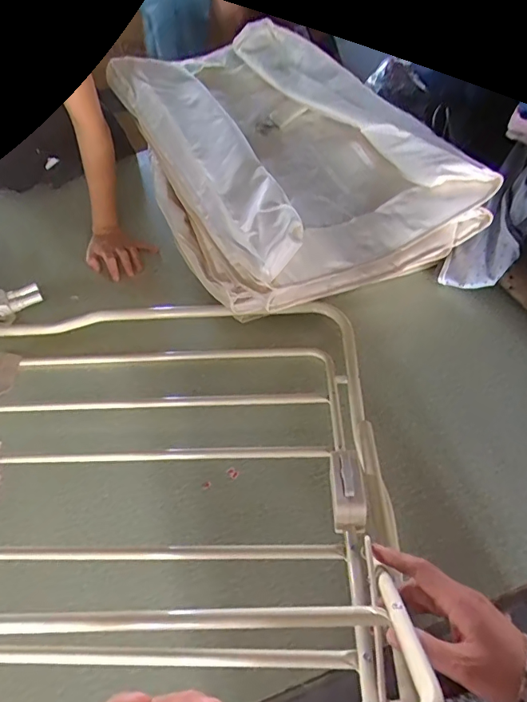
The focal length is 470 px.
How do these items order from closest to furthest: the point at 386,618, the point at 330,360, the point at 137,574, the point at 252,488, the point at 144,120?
the point at 386,618, the point at 137,574, the point at 252,488, the point at 330,360, the point at 144,120

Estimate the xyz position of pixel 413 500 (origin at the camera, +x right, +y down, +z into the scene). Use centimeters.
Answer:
(19.6, 19.6, 62.0)

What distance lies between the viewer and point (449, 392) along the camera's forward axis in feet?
2.303

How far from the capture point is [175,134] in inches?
33.38

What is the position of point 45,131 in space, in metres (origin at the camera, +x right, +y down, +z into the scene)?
(-0.477, -0.482, 1.038)

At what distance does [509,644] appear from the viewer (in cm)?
34.6

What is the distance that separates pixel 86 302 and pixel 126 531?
1.549 feet

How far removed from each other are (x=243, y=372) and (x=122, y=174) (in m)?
0.763

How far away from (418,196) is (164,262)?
51.6cm

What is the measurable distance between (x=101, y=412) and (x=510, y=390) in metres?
0.613

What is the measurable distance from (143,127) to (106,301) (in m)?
0.350

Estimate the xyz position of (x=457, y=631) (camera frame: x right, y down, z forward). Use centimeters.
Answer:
(15.0, 21.6, 36.5)

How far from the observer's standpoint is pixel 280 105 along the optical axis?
3.149ft

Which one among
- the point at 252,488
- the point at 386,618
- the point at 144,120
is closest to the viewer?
the point at 386,618

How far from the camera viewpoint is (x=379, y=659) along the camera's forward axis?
39.9 cm

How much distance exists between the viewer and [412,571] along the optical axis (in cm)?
39.9

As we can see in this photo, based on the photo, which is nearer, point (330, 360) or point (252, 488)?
point (252, 488)

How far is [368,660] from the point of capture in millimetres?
406

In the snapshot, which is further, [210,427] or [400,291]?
[400,291]

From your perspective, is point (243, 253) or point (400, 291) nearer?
point (243, 253)

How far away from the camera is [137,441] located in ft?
2.403

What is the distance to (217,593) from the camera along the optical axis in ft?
1.920

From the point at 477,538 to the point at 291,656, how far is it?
0.296 m
